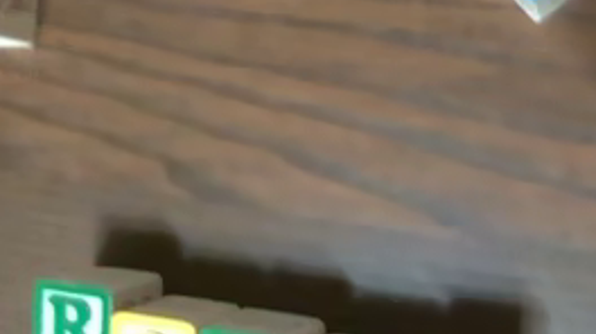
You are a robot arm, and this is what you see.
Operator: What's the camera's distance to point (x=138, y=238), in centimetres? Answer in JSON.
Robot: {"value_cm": 26.2}
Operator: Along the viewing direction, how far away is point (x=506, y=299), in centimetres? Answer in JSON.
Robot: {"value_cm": 21.4}
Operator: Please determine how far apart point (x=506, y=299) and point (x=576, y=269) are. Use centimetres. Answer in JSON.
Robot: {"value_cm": 2.2}
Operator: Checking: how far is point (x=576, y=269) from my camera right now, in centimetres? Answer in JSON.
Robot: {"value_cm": 20.7}
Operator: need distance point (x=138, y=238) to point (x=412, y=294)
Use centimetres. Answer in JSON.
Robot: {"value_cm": 10.0}
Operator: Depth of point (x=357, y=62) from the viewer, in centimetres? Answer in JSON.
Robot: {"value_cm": 23.1}
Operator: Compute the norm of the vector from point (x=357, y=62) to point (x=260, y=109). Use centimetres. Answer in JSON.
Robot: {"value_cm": 3.6}
